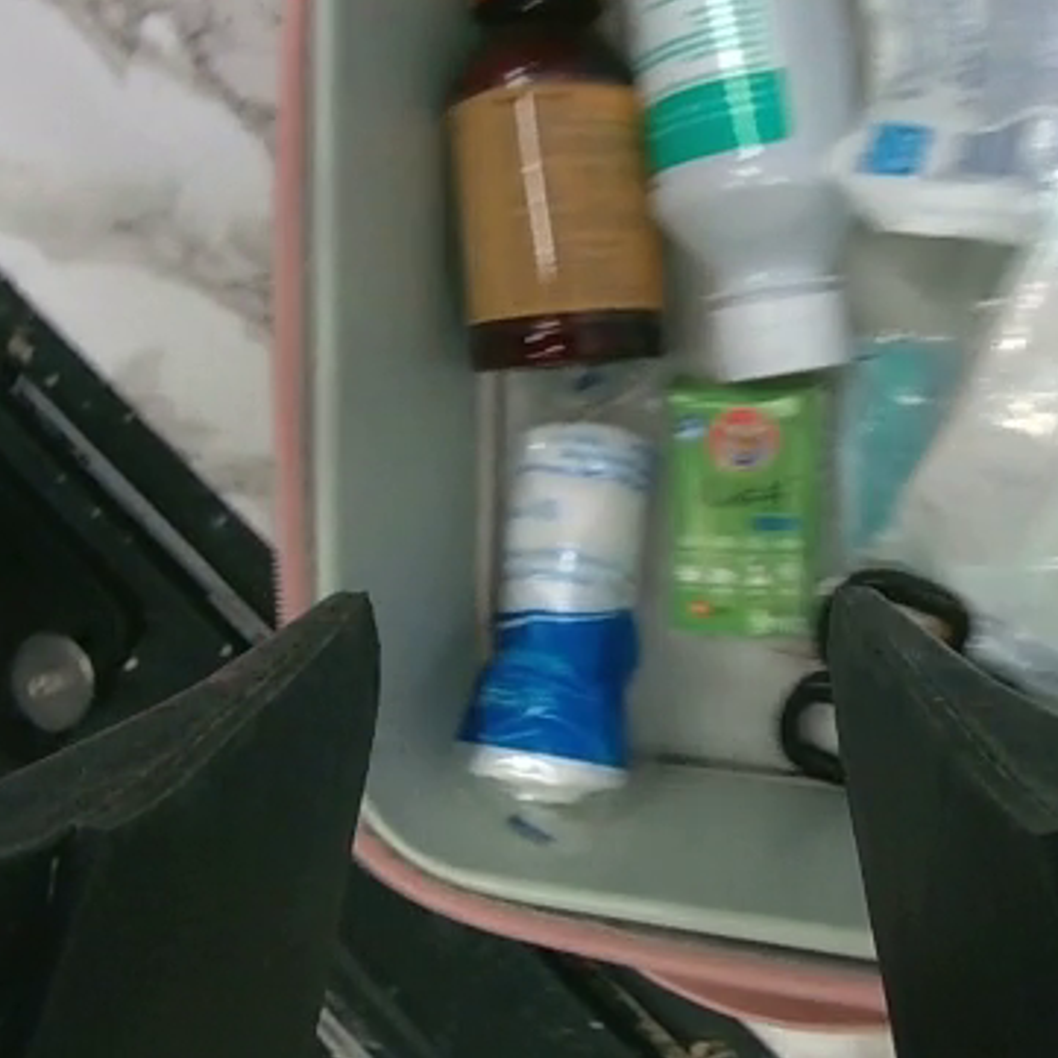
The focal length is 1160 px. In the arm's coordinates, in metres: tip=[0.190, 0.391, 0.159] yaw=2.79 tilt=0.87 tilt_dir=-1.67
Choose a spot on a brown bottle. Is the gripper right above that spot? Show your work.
Brown bottle: pixel (564, 256)
Where the gripper would land: (765, 534)
Offset right in the picture ≈ -0.038 m
Offset up in the picture ≈ 0.061 m
Picture right, in the arm's axes = (cos(yaw), sin(yaw)) = (cos(2.79), sin(2.79)) = (-0.939, 0.344)
Picture up, in the arm's axes = (-sin(yaw), cos(yaw)) = (-0.344, -0.939)
Move = offset right · picture right + offset up · picture up = -0.038 · (-0.939, 0.344) + 0.061 · (-0.344, -0.939) = (0.015, -0.070) m
Target = tip + move = (0.190, 0.391) + (0.015, -0.070) = (0.205, 0.321) m
Distance to move = √(0.015² + (-0.070)²) = 0.072 m
Lined up (within 0.02 m)? 0.072 ≥ 0.02, so no
